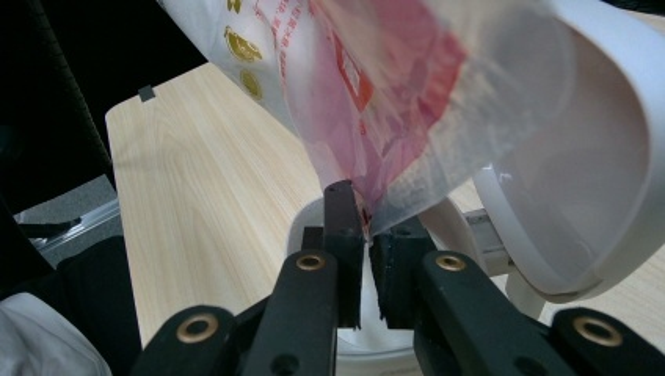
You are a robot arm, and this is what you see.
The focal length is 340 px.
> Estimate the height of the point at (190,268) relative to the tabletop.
0.0 cm
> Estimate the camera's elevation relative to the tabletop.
21.9 cm
